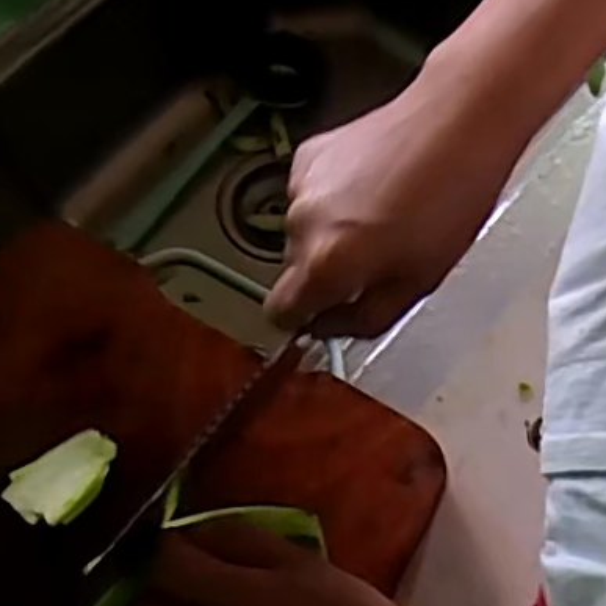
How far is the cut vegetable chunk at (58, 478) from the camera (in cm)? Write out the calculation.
Opposite edges: (9, 507), (115, 443)
True span ≈ 6.2 cm
Apparent span = sqrt((115 - 9)^2 + (507 - 443)^2) = 124 px
Focal length ≈ 900 px
Depth = focal length * true span / apparent span = 900 * 6.2 / 124 = 45.0 cm
